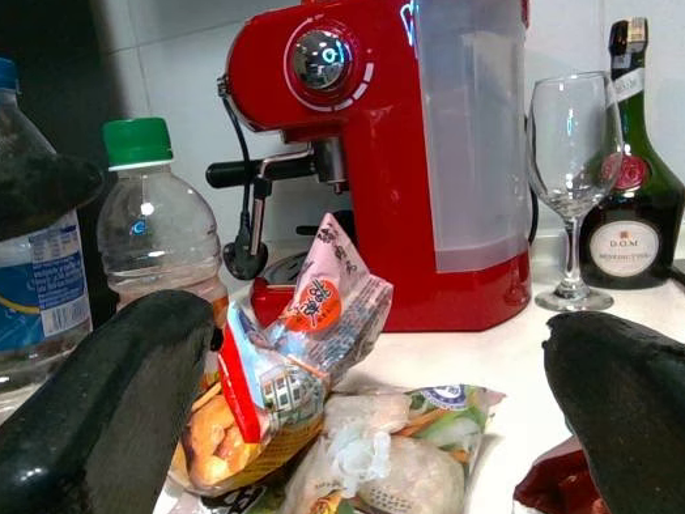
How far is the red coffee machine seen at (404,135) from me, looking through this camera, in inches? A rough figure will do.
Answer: 16 in
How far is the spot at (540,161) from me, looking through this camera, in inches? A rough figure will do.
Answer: 18 in
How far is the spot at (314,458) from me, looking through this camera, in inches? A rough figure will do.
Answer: 8 in
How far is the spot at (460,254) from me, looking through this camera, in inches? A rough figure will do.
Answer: 17 in
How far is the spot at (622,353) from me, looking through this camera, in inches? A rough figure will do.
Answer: 3 in
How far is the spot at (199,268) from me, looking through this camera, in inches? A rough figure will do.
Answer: 10 in
